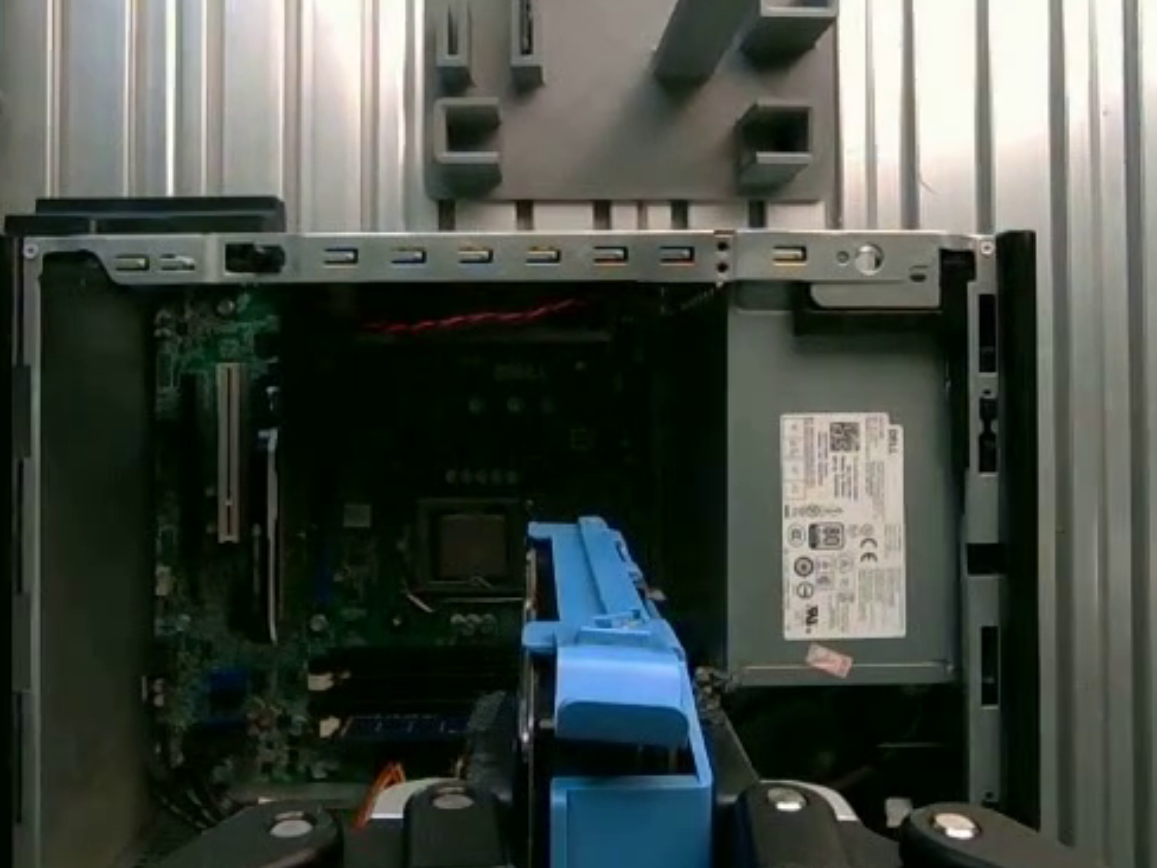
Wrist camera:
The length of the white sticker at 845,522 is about 3.0 inches.
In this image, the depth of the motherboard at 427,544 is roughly 17.9 inches.
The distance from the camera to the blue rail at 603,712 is 4.7 inches.
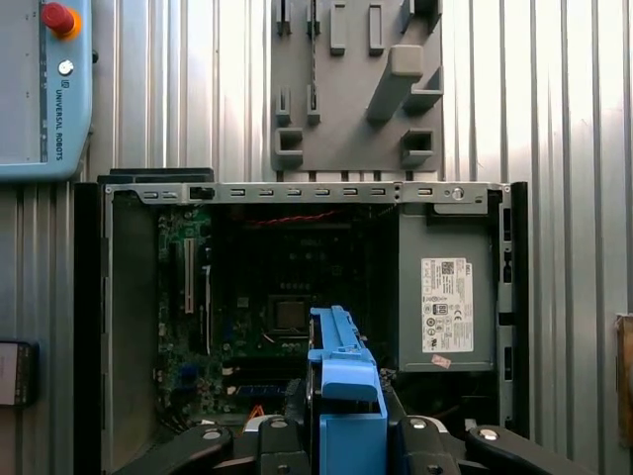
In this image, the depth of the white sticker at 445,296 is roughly 12.7 inches.
